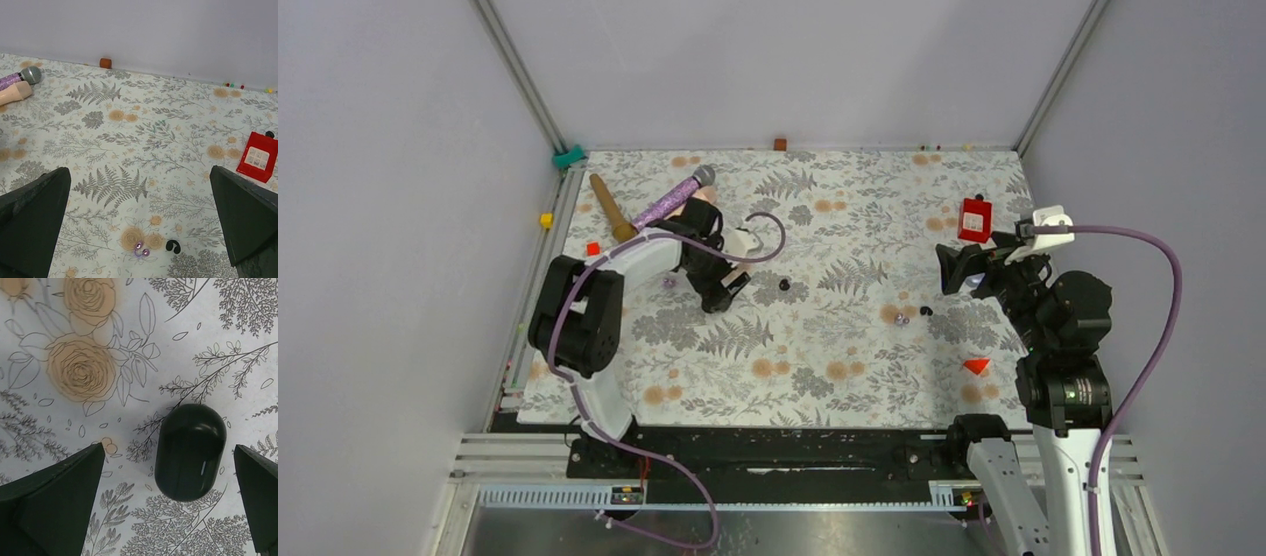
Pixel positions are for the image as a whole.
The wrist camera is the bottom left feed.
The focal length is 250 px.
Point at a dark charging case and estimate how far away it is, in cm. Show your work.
Pixel: (190, 452)
Edges: (158, 447), (221, 457)
Apparent size = sqrt((221 - 158)^2 + (457 - 447)^2) = 64 px
Actual size: about 3.8 cm
Distance from the camera = focal length * actual size / apparent size = 250 * 3.8 / 64 = 14.8 cm
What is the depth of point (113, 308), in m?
0.129
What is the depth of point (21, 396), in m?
0.148
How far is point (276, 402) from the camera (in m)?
0.155
